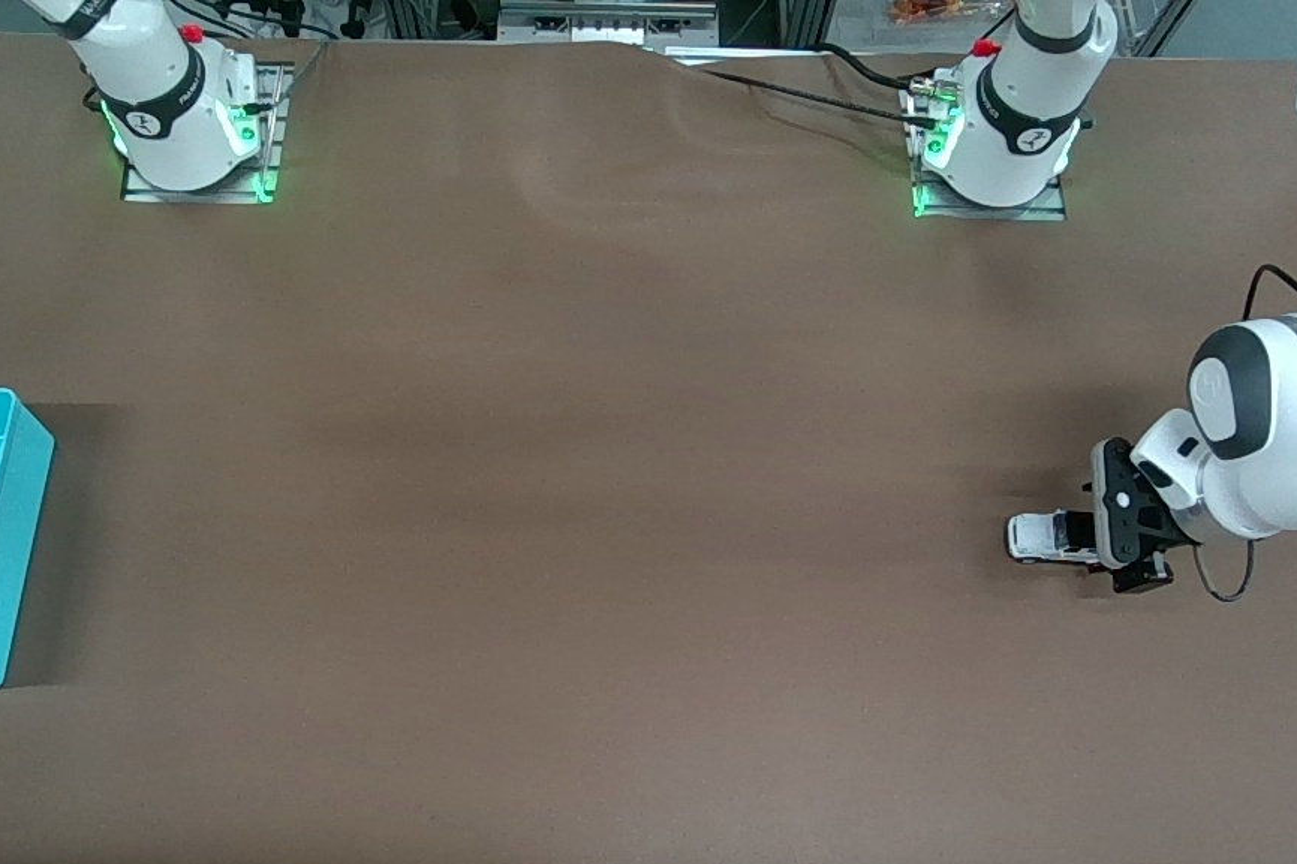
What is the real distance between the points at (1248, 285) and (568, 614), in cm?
93.7
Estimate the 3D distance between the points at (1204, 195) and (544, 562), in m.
0.970
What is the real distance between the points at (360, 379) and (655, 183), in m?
0.450
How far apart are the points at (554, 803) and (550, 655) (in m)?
0.156
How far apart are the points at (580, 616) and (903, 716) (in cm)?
36.3
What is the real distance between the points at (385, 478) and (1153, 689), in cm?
87.7
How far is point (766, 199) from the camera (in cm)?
124.1
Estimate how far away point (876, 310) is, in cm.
119.6
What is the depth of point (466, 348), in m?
1.182
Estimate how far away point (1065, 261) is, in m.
1.217
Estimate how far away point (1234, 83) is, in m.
1.312
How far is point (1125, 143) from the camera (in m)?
1.277
